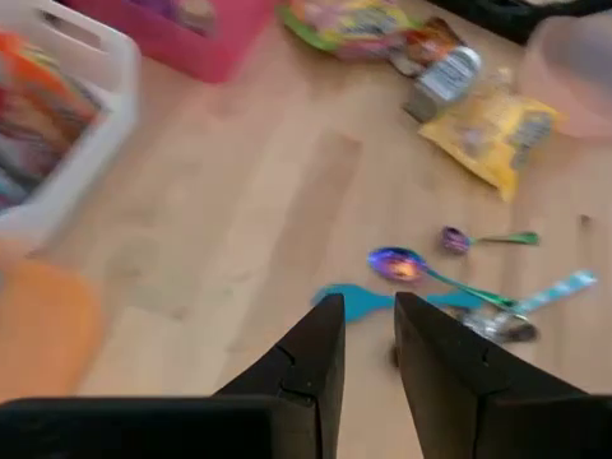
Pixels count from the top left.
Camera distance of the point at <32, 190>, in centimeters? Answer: It's 32.2 centimeters away.
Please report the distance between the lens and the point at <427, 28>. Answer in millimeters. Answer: The camera is 533 millimeters from the point at <427, 28>.
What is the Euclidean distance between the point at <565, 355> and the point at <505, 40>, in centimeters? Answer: Roughly 44.3 centimeters in a straight line.
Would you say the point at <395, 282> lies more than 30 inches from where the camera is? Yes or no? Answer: no
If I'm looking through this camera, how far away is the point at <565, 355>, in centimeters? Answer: It's 40.4 centimeters away.
